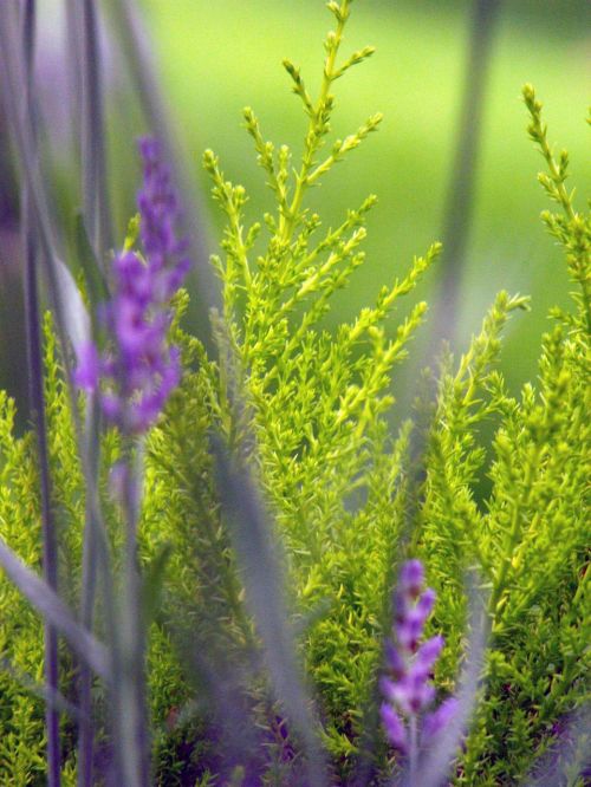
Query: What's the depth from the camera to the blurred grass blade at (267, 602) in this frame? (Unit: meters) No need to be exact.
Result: 0.24
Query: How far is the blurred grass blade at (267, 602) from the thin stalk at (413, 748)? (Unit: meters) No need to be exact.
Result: 0.05
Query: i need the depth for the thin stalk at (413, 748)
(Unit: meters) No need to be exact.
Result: 0.27
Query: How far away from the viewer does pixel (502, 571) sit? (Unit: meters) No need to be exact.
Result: 0.31
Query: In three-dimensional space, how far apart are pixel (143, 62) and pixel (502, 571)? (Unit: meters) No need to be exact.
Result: 0.13
